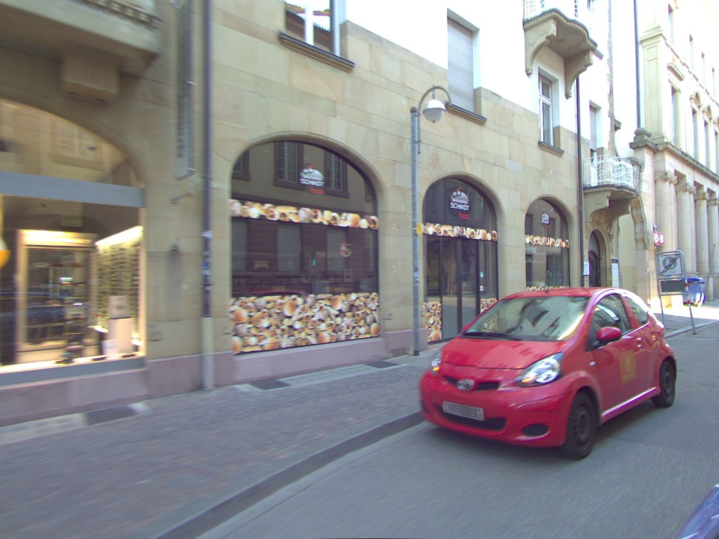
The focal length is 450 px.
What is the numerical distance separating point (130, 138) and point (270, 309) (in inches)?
115

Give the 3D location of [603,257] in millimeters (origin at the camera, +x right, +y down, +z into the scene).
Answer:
(8598, -400, 15498)

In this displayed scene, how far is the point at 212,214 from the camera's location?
244 inches

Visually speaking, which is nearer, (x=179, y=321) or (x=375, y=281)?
(x=179, y=321)

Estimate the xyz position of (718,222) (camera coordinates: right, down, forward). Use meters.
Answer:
(21.93, -2.79, 26.60)

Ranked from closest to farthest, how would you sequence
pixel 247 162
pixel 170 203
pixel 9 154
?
1. pixel 170 203
2. pixel 9 154
3. pixel 247 162

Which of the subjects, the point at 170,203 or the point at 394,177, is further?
the point at 394,177

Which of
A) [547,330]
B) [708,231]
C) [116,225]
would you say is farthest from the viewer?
[708,231]

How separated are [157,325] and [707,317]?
18118 millimetres

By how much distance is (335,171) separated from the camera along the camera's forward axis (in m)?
9.83

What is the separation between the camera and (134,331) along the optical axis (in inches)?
246

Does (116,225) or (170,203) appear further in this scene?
(116,225)

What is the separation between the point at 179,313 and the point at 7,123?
331cm

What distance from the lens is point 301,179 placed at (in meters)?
7.36

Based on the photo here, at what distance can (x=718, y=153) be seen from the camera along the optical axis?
27.0 meters

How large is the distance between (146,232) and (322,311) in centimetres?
301

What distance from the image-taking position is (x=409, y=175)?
873 centimetres

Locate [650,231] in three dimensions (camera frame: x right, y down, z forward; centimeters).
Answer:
(1274, -161, 1918)

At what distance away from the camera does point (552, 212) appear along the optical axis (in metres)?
14.3

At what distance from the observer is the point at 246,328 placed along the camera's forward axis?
6.68m

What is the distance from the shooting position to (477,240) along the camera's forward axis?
10628 millimetres

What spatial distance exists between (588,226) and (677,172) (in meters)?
10.2

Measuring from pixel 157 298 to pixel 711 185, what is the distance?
99.2 ft
